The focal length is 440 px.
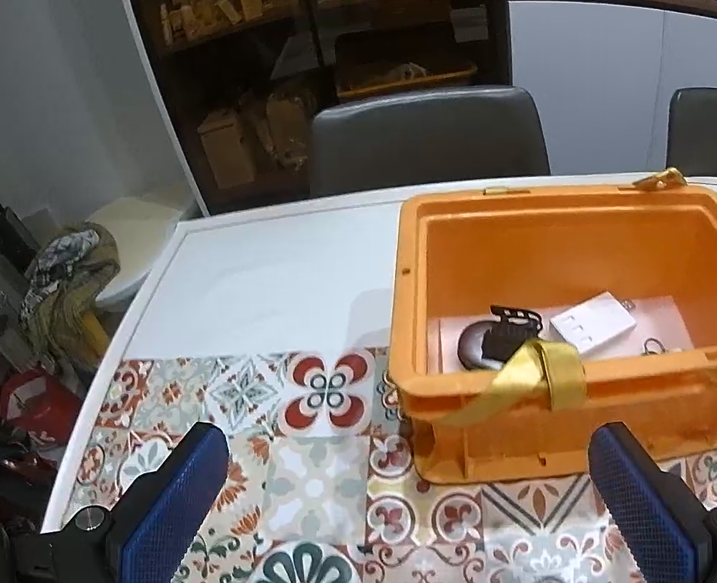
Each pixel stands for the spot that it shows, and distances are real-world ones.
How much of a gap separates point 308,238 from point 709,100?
2.254 ft

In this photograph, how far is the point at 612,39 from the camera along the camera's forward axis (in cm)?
74.4

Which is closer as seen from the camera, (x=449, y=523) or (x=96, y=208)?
(x=449, y=523)

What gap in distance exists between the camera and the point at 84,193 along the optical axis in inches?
60.42

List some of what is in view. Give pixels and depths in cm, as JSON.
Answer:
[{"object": "white table", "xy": [271, 273], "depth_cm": 56.7}]

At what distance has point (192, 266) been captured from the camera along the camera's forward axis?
62.3cm

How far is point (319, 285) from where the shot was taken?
530mm

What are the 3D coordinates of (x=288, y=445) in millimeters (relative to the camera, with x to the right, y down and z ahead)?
(-66, 139, 381)

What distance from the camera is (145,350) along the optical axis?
0.515 m

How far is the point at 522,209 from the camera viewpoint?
0.342 meters

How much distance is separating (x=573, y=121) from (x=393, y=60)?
54.3 cm

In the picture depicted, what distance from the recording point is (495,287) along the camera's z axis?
399 millimetres

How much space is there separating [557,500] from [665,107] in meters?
1.031

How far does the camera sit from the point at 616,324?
14.06 inches

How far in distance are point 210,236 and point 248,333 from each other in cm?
24.5

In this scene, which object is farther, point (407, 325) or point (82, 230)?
point (82, 230)

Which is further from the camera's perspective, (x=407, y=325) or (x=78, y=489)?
(x=78, y=489)

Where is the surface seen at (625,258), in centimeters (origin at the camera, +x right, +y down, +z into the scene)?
(24.6, -3.3, 35.4)
